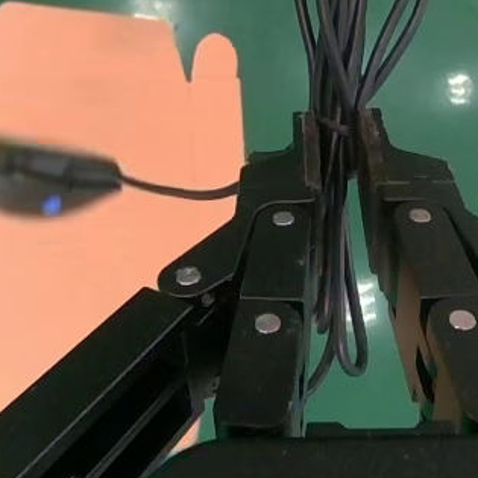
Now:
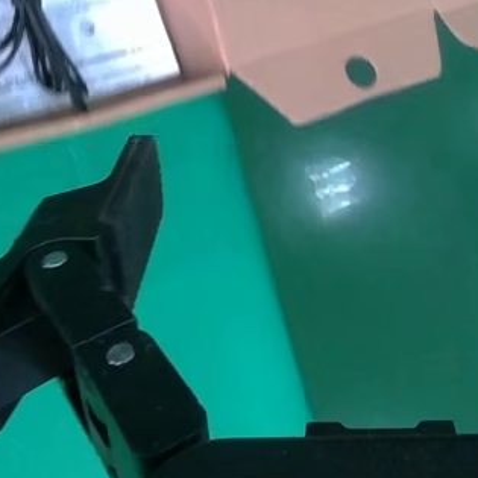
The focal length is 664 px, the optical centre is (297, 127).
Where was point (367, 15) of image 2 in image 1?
hidden
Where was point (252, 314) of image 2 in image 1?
out of view
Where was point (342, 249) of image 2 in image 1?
out of view
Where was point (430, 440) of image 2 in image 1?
on the gripper
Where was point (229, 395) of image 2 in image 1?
out of view
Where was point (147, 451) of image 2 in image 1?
on the gripper
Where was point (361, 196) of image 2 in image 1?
out of view
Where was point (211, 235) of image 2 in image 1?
out of view
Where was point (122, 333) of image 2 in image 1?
on the gripper
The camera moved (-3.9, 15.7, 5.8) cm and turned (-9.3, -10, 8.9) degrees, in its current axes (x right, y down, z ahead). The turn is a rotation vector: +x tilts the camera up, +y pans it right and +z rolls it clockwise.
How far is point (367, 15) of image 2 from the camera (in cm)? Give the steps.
In image 1: hidden, so can't triangulate
Estimated depth ≈ 48.0 cm
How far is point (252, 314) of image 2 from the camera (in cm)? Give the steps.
In image 1: out of view, so can't triangulate
Estimated depth ≈ 44.2 cm
